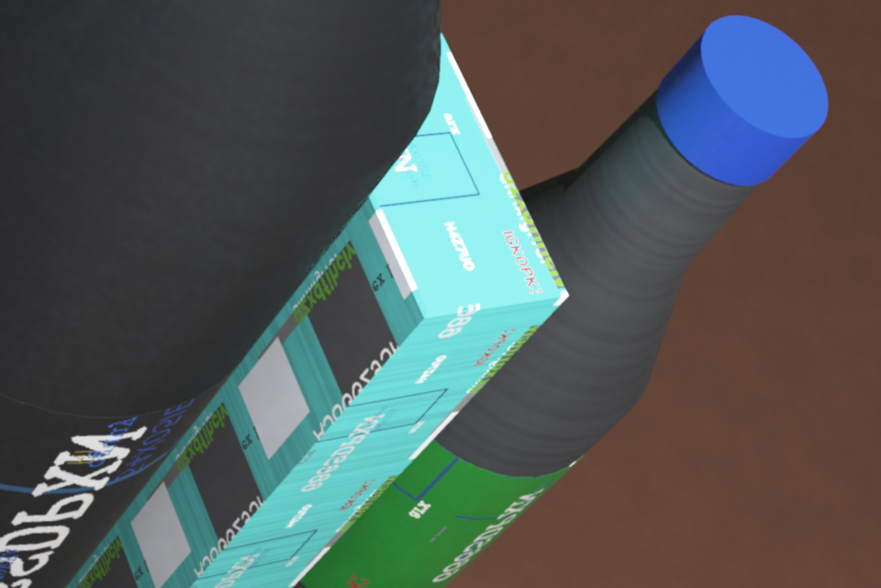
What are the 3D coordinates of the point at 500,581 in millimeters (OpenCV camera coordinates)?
(48, 228, 1820)

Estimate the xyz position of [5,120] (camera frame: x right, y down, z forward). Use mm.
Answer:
(-72, -29, 379)

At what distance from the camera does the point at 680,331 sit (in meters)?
2.064

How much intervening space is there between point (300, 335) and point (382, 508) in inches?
3.05

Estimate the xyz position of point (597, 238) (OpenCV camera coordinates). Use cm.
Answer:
(3.3, -1.2, 48.3)

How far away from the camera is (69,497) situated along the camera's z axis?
0.461 meters

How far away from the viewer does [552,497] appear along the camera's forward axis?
1.890 metres

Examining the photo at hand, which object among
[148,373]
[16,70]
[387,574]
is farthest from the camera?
[387,574]

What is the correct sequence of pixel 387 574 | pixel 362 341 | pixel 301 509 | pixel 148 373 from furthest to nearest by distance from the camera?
pixel 387 574 → pixel 301 509 → pixel 362 341 → pixel 148 373

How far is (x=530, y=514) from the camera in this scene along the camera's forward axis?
73.65 inches

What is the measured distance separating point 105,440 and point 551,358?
10.6 cm

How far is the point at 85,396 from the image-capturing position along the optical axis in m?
0.426

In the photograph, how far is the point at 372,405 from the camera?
475 millimetres

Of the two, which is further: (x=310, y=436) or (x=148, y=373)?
(x=310, y=436)

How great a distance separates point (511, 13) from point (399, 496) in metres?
1.680

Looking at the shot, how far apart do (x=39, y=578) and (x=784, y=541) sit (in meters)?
1.546

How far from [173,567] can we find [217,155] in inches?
7.48

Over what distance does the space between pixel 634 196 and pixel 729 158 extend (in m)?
0.025

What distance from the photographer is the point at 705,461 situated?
1992 mm

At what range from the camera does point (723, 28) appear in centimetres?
46.0

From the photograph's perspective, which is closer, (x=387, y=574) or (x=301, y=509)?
(x=301, y=509)

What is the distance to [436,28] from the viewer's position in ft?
1.306

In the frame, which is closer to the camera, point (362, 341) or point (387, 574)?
point (362, 341)
